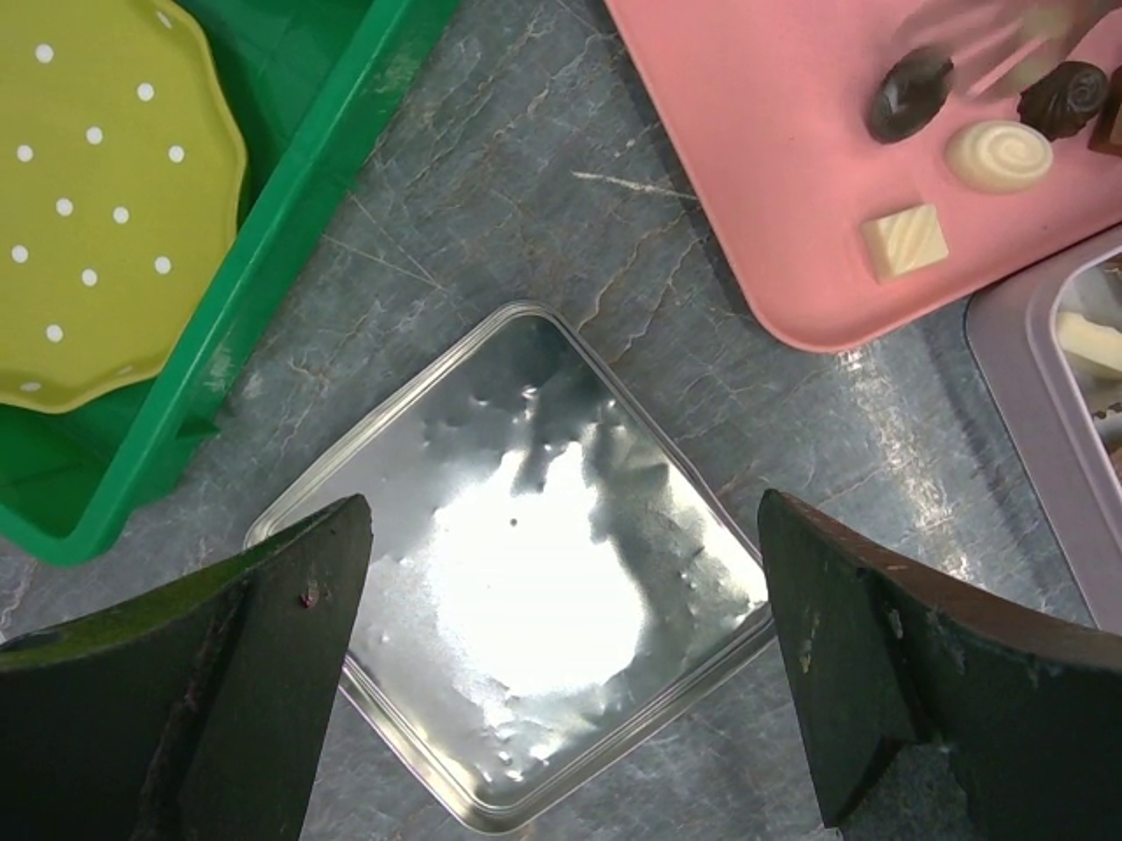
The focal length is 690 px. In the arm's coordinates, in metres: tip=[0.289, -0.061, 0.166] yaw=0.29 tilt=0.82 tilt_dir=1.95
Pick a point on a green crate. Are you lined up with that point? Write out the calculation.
Green crate: at (328, 113)
Where the gripper would land, going straight down: (601, 444)
Offset right in the image ≈ -0.089 m
Offset up in the image ≈ 0.121 m
Image right, in the arm's axes = (cos(yaw), sin(yaw)) = (cos(0.29), sin(0.29)) = (0.958, 0.286)
Image up, in the arm's axes = (-sin(yaw), cos(yaw)) = (-0.286, 0.958)
Move = offset right × image right + offset up × image up = -0.089 × (0.958, 0.286) + 0.121 × (-0.286, 0.958) = (-0.120, 0.090) m
Target = tip + move = (0.289, -0.061) + (-0.120, 0.090) = (0.169, 0.029) m
Distance to move = √((-0.120)² + 0.090²) = 0.150 m
Lined up (within 0.02 m)? 0.150 ≥ 0.02, so no
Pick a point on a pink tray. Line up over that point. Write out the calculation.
Pink tray: at (761, 86)
Where the gripper would land, going straight down: (601, 444)
Offset right in the image ≈ 0.067 m
Offset up in the image ≈ 0.148 m
Image right, in the arm's axes = (cos(yaw), sin(yaw)) = (cos(0.29), sin(0.29)) = (0.958, 0.286)
Image up, in the arm's axes = (-sin(yaw), cos(yaw)) = (-0.286, 0.958)
Move = offset right × image right + offset up × image up = 0.067 × (0.958, 0.286) + 0.148 × (-0.286, 0.958) = (0.022, 0.161) m
Target = tip + move = (0.289, -0.061) + (0.022, 0.161) = (0.311, 0.100) m
Distance to move = √(0.022² + 0.161²) = 0.162 m
Lined up to begin with (within 0.02 m)? 0.162 ≥ 0.02, so no
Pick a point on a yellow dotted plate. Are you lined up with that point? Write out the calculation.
Yellow dotted plate: at (123, 149)
Where the gripper would land, going straight down: (601, 444)
Offset right in the image ≈ -0.204 m
Offset up in the image ≈ 0.130 m
Image right, in the arm's axes = (cos(yaw), sin(yaw)) = (cos(0.29), sin(0.29)) = (0.958, 0.286)
Image up, in the arm's axes = (-sin(yaw), cos(yaw)) = (-0.286, 0.958)
Move = offset right × image right + offset up × image up = -0.204 × (0.958, 0.286) + 0.130 × (-0.286, 0.958) = (-0.233, 0.066) m
Target = tip + move = (0.289, -0.061) + (-0.233, 0.066) = (0.056, 0.005) m
Distance to move = √((-0.233)² + 0.066²) = 0.242 m
Lined up (within 0.02 m)? 0.242 ≥ 0.02, so no
